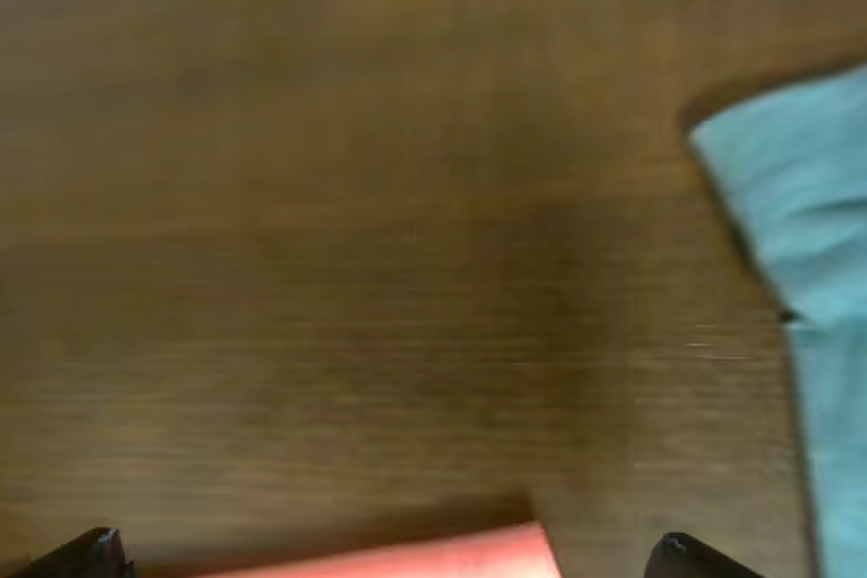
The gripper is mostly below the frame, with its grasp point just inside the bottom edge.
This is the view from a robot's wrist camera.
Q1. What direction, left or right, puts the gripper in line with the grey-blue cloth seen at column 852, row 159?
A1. right

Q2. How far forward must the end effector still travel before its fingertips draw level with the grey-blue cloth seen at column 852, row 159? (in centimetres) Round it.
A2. about 5 centimetres

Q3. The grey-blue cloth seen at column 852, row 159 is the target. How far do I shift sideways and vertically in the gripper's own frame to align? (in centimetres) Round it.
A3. 9 centimetres to the right, then 5 centimetres up

